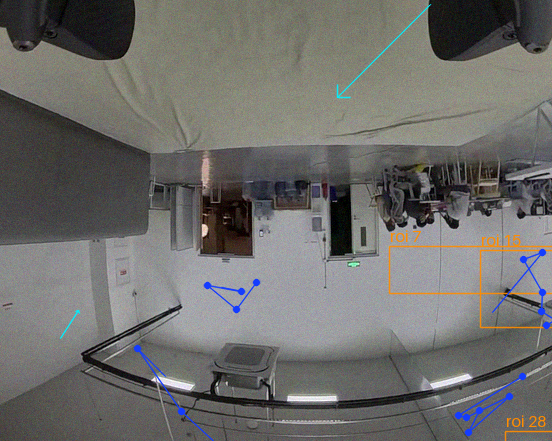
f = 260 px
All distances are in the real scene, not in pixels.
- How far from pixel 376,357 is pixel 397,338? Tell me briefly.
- Around 0.97 meters, point to point.
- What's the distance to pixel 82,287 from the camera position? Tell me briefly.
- It's 5.90 meters away.
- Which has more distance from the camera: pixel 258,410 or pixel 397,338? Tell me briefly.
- It would be pixel 397,338.
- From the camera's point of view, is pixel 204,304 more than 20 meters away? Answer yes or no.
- no
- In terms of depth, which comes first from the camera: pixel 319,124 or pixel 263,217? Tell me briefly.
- Going with pixel 319,124.
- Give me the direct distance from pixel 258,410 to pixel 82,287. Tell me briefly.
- Around 5.47 meters.
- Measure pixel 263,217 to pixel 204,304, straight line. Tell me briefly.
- The distance is about 3.17 meters.
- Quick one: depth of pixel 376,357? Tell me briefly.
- Pixel 376,357 sits about 6.76 meters away.
